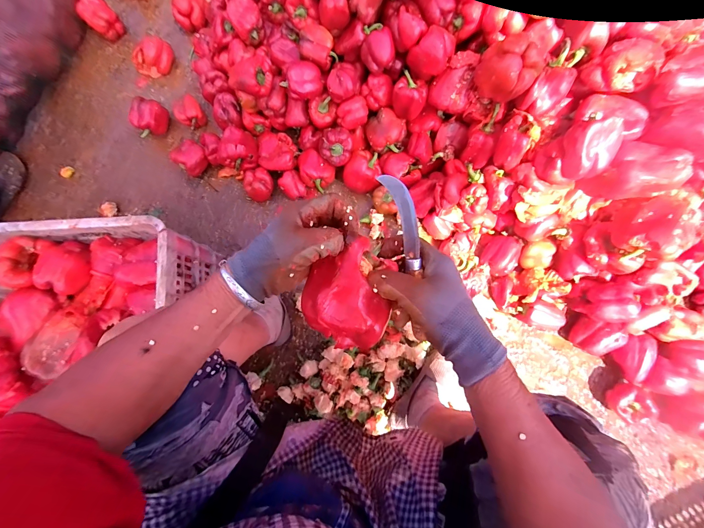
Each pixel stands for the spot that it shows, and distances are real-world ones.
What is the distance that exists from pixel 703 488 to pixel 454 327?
3.255 feet

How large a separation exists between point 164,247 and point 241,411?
311mm

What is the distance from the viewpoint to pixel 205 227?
85.0 centimetres

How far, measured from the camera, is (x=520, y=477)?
0.768 feet

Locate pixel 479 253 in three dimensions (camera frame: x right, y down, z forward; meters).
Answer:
(0.341, -0.029, 0.803)

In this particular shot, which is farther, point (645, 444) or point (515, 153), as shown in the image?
point (645, 444)

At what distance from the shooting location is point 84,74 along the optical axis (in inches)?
38.21

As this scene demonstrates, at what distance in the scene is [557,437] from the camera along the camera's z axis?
244 millimetres

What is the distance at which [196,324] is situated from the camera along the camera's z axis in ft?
0.899

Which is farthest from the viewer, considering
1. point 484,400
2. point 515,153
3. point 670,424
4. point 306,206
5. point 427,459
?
point 670,424

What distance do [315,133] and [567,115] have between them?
580mm

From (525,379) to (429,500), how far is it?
55.2 cm

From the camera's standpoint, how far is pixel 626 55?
20.96 inches

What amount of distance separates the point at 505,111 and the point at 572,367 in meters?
0.649

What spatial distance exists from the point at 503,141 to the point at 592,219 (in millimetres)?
273

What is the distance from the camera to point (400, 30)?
2.111 ft

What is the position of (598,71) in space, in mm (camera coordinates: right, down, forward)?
(454, -354, 554)

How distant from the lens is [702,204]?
24.43 inches

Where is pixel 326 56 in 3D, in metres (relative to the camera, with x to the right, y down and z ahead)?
(-0.060, -0.480, 0.695)

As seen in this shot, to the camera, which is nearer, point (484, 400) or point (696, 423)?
point (484, 400)

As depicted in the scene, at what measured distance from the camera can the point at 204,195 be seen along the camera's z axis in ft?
2.780

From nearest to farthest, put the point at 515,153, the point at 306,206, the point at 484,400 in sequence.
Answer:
the point at 484,400 < the point at 306,206 < the point at 515,153

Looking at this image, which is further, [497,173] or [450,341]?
[497,173]
